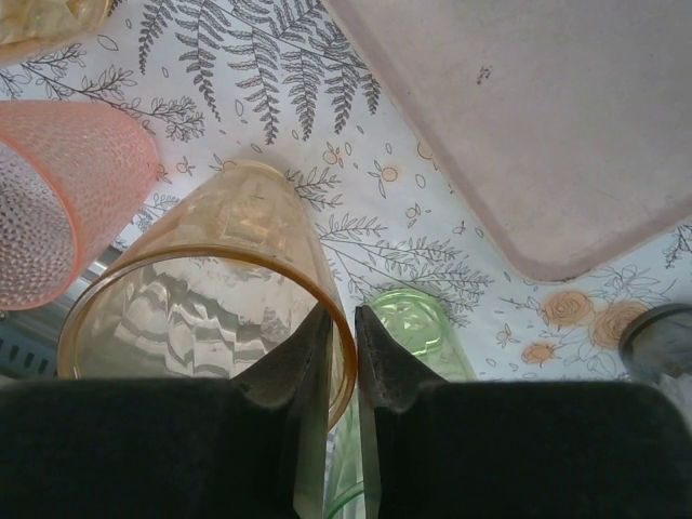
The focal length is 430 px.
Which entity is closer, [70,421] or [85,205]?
[70,421]

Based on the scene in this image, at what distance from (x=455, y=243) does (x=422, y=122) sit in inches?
2.96

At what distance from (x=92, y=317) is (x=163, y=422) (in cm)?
11.0

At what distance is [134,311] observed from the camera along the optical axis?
0.14 m

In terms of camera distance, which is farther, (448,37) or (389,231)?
(389,231)

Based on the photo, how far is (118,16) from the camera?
20.5 centimetres

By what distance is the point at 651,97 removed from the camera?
20.9cm

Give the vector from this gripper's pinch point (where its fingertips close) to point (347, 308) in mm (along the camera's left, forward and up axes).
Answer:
(-1, 130, -14)

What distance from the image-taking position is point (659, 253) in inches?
9.93

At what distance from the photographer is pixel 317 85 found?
216 millimetres

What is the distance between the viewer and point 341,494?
154 millimetres

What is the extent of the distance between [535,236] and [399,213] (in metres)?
0.08

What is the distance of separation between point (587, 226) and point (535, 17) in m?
0.12

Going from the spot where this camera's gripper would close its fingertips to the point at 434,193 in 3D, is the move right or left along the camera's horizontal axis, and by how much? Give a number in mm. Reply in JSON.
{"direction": "right", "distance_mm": 50}

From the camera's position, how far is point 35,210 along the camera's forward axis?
8.47 inches

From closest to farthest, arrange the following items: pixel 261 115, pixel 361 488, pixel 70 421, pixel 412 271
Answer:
pixel 70 421 < pixel 361 488 < pixel 261 115 < pixel 412 271

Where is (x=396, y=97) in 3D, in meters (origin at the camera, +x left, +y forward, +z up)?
(-0.024, 0.215, 0.081)

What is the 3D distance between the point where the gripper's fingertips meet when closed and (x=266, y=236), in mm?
41

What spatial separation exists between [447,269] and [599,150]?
0.10m

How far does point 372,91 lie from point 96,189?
135 mm

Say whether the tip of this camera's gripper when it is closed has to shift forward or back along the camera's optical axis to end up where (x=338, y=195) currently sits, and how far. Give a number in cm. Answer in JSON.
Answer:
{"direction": "forward", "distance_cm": 9.4}

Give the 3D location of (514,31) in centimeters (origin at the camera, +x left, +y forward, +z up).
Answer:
(-7.8, 19.8, 10.6)

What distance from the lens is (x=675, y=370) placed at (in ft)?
0.91

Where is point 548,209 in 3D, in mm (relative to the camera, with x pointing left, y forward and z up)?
(-113, 239, 27)

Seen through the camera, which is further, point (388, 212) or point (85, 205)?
point (388, 212)

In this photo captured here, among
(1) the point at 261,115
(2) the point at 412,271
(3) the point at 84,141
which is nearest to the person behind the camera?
(3) the point at 84,141

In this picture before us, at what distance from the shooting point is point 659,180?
228 mm
